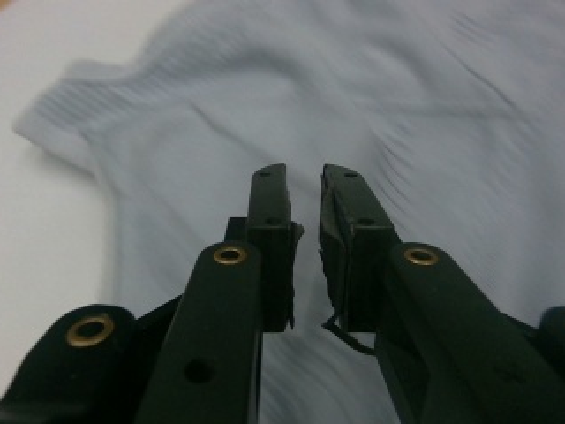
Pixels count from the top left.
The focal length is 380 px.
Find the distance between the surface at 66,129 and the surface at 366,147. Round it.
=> 15 cm
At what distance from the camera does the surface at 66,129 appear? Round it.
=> 19 cm
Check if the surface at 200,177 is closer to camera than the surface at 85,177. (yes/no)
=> Yes
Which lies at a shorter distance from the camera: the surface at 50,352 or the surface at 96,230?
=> The surface at 50,352
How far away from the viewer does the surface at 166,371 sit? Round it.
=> 5 cm
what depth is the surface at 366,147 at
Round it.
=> 17 cm
